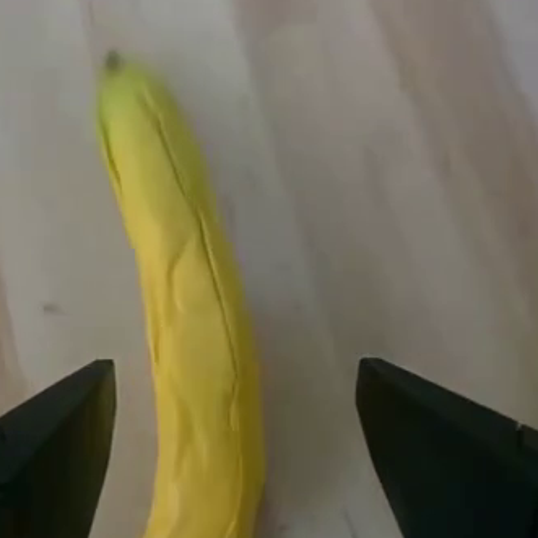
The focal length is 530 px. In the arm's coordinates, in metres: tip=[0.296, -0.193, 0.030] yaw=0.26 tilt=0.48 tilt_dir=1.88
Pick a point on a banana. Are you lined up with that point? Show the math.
Banana: at (184, 337)
Spot straight below the gripper: (237, 375)
Gap right in the image ≈ -0.012 m
Gap up in the image ≈ 0.009 m
Image right, in the arm's axes = (cos(yaw), sin(yaw)) = (cos(0.26), sin(0.26)) = (0.966, 0.257)
Image up, in the arm's axes = (-sin(yaw), cos(yaw)) = (-0.257, 0.966)
Move = gap right × image right + gap up × image up = -0.012 × (0.966, 0.257) + 0.009 × (-0.257, 0.966) = (-0.014, 0.006) m
New position = tip + move = (0.296, -0.193) + (-0.014, 0.006) = (0.282, -0.187) m
Distance to move = √((-0.014)² + 0.006²) = 0.015 m
Lined up (within 0.02 m)? 0.015 < 0.02, so yes
